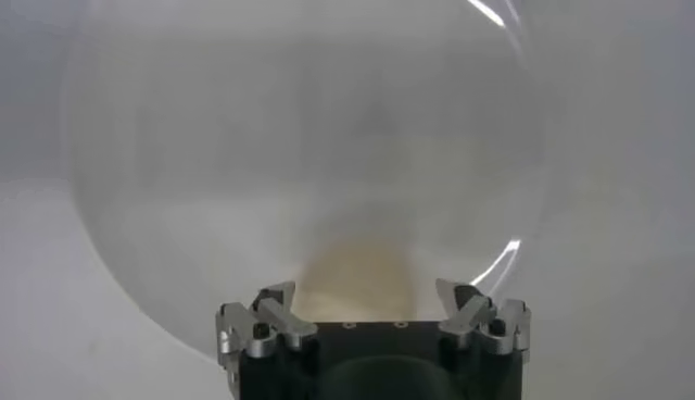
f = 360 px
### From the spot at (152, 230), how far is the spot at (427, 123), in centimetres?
Close to 20.3 centimetres.

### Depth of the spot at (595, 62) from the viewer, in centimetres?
Estimated at 28.3 centimetres.

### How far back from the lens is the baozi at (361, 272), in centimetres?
The baozi at (361, 272) sits about 26.1 centimetres away.

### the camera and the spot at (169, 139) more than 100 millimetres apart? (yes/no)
Yes

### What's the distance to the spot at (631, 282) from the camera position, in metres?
0.311 metres from the camera.

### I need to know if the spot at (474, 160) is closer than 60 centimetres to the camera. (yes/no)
Yes

